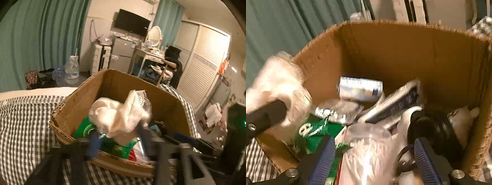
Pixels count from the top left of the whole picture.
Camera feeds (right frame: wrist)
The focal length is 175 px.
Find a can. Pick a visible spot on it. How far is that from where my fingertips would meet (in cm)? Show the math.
Where the fingertips would meet: at (376, 142), depth ≈ 12.9 cm
Can: at (361, 88), depth ≈ 29.4 cm
Forward = object depth - fingertip depth = 29.4 - 12.9 = 16.5 cm
Right of the fingertips ≈ -2.4 cm
Down from the fingertips ≈ -4.6 cm
Distance = √(forward² + right² + down²) = √(16.5² + (-2.4)² + (-4.6)²) = 17.3 cm
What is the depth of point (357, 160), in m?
0.183
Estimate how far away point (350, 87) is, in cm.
29.5
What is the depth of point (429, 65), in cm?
24.6
